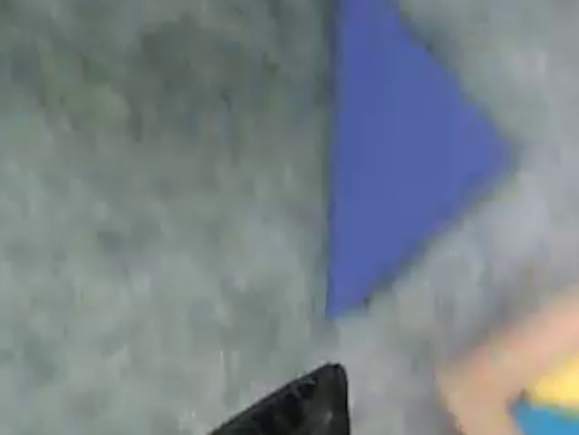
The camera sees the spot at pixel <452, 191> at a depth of 16.0 cm.
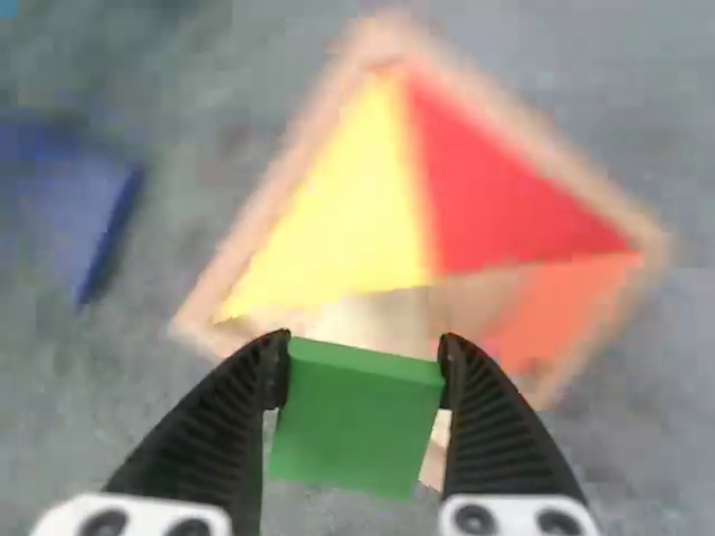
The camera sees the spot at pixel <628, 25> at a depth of 17.1 cm.
